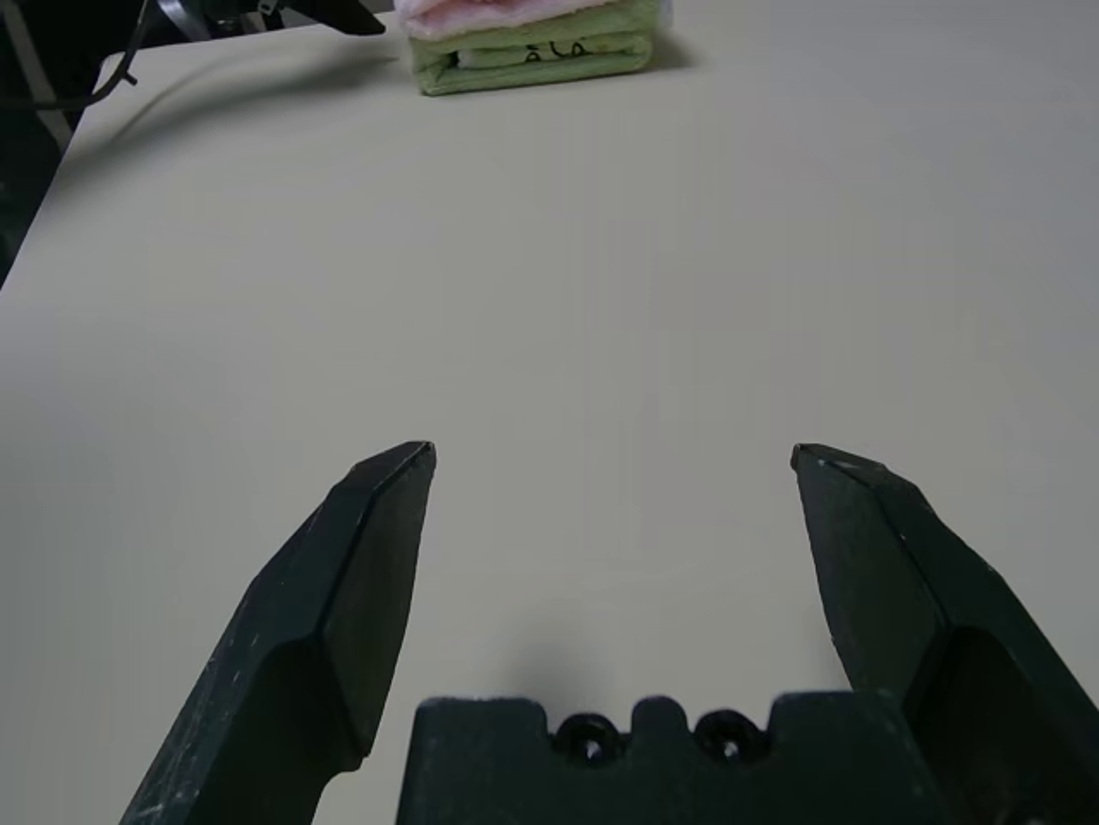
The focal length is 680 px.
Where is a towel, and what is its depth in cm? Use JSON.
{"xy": [596, 42], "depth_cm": 45.4}
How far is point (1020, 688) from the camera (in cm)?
6.9
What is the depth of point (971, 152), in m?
0.355
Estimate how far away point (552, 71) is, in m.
0.459
